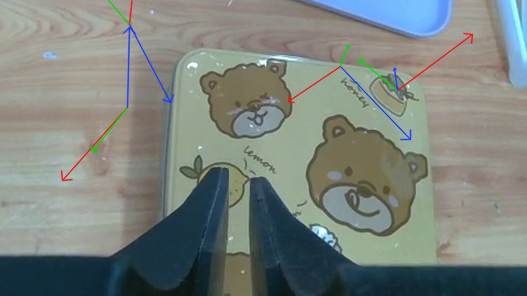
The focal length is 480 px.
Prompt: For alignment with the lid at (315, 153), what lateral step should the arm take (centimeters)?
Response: 4.9 centimeters right

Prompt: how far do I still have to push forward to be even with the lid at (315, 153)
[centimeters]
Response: approximately 10.4 centimeters

